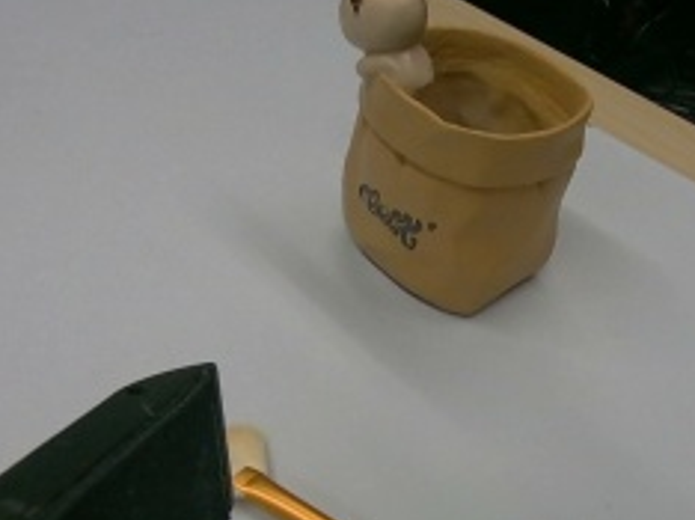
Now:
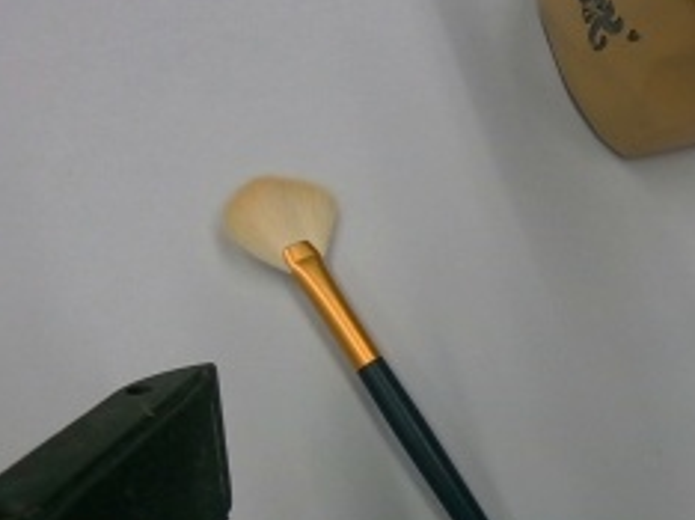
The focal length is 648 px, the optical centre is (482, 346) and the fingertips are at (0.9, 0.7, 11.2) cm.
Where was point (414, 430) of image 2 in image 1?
out of view
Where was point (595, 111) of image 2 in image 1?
[431, 291]
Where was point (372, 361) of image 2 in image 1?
out of view
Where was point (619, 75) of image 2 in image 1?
[436, 258]
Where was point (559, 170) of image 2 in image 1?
[423, 342]
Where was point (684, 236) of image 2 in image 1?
[540, 350]
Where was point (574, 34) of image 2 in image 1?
[391, 246]
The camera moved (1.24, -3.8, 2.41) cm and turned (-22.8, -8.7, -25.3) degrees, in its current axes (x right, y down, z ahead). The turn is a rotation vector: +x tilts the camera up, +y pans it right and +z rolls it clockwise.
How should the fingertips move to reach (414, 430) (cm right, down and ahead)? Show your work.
Same point in image 1: out of view, so can't triangulate
Depth by eye ~ 15.6 cm
Right of the camera = (x - centre x) * depth / focal length = (414 - 482) * 15.6 / 648 = -1.6 cm
Down from the camera = (y - centre y) * depth / focal length = (430 - 346) * 15.6 / 648 = 2.0 cm
Offset = (right, down, depth) - fingertips = (-1.6, 2.0, 15.6) - (0.9, 0.7, 11.2) = (-2.5, 1.3, 4.4) cm
Would the fingertips close on that exact spot? no
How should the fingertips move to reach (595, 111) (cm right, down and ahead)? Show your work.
Same point in image 1: (431, 291)
Lens distortion: small
Without the rotation = (431, 291) rotated by (22.8, 8.7, 25.3) degrees = (622, 18)
Parallax in y = 18 - 111 = -93 px
Pixels from centre = 18 - 346 = -328 px
Depth = (focal length * move down - pixels from centre * move ahead) / parallax = (648 * (-3.8) - (-328) * 2.41) / (-93) = (-2462.4 - (-790.48)) / (-93) = -1671.92 / (-93) = 18.0 cm
Right of the camera = (x - centre x) * depth / focal length = (595 - 482) * 18.0 / 648 = 3.1 cm
Down from the camera = (y - centre y) * depth / focal length = (111 - 346) * 18.0 / 648 = -6.5 cm
Offset = (right, down, depth) - fingertips = (3.1, -6.5, 18.0) - (0.9, 0.7, 11.2) = (2.2, -7.2, 6.8) cm
Would the fingertips close on that exact spot? no
